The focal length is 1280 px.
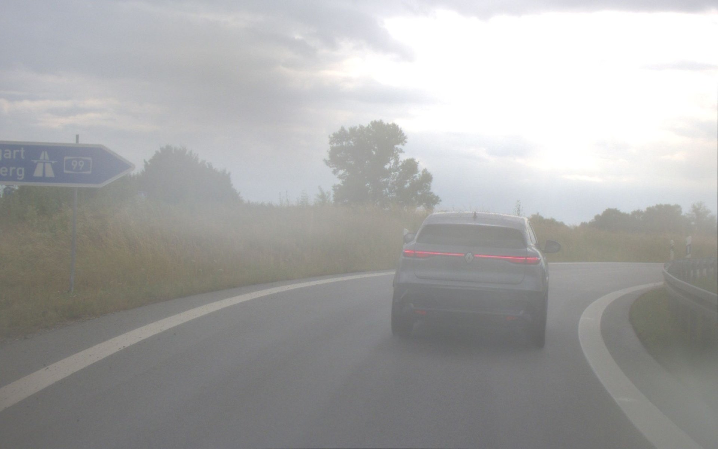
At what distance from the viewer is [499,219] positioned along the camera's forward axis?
13.5 metres

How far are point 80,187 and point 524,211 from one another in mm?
11207

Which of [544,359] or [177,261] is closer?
[544,359]

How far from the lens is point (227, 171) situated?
75.2 feet

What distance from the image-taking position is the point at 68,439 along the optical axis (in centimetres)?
789

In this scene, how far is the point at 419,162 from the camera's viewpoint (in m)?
13.5

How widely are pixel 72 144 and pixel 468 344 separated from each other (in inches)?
446

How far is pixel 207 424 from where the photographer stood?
331 inches

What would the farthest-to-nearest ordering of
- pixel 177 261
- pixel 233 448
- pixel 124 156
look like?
pixel 177 261 > pixel 124 156 > pixel 233 448

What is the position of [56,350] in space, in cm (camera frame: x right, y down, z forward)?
(-279, 120, 1190)

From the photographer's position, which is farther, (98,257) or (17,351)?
(98,257)

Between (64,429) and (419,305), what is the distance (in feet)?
19.2

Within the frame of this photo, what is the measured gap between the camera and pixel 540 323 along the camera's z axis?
530 inches

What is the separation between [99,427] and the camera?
827cm

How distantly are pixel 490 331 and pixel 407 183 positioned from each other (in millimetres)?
1788

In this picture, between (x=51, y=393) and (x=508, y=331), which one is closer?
(x=51, y=393)

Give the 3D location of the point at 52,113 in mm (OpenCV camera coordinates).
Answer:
(-5395, -1881, 22732)

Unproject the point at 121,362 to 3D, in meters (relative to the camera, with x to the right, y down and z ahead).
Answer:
(-2.07, 1.25, 11.31)

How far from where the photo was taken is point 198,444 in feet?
26.1

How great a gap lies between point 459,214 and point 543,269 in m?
1.05

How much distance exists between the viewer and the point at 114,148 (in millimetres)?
22674

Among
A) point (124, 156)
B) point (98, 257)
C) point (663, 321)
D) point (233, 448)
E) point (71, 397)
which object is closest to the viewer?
point (233, 448)

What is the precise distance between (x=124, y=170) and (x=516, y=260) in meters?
11.0
